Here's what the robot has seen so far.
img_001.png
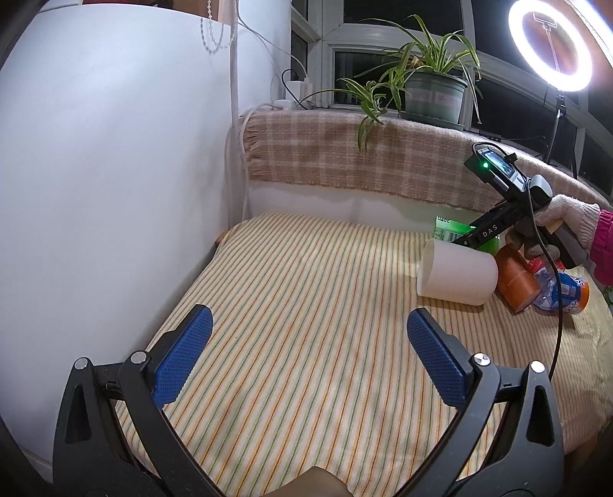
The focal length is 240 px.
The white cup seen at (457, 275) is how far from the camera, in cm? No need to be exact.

About 23cm from the camera.

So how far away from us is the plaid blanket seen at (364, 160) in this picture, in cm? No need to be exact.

Maybe 37cm.

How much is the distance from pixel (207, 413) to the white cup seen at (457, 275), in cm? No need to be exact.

29cm or so.

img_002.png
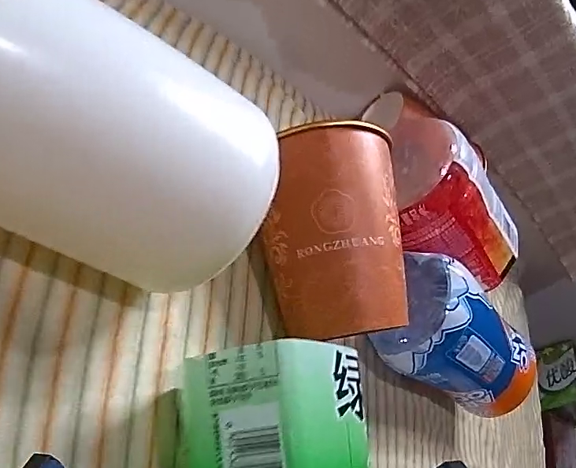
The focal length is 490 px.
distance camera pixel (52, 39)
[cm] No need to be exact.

The camera is 9cm from pixel (52, 39).

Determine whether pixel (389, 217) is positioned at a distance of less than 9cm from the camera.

No.

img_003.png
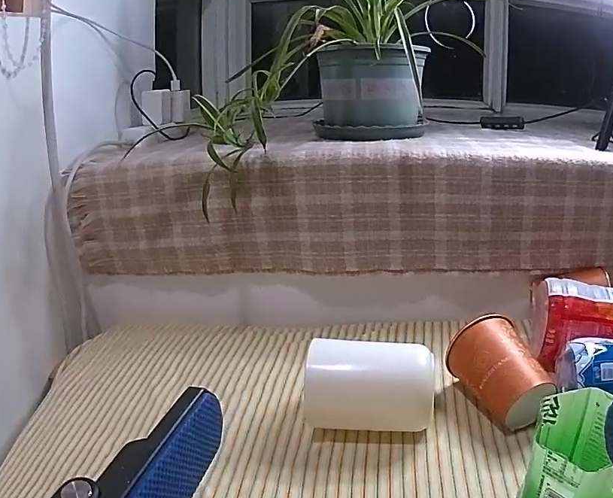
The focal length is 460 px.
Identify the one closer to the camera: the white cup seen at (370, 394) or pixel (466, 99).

That would be the white cup seen at (370, 394).

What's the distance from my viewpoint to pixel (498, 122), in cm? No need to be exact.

Roughly 65cm.

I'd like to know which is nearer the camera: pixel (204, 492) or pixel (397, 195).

The nearer one is pixel (204, 492).

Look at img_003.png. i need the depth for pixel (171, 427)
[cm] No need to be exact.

Somewhere near 9cm.

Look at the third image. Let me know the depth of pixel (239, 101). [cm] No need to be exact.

I'd estimate 46cm.

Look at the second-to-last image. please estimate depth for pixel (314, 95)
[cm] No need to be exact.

Approximately 34cm.

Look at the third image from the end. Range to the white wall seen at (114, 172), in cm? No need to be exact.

Around 19cm.

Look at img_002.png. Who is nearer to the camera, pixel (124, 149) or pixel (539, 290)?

That would be pixel (124, 149).

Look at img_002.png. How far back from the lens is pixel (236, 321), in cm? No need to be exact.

About 19cm from the camera.

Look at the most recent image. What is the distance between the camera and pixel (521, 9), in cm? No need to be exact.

It's 101cm away.

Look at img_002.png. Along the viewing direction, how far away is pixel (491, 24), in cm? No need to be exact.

It's 28cm away.

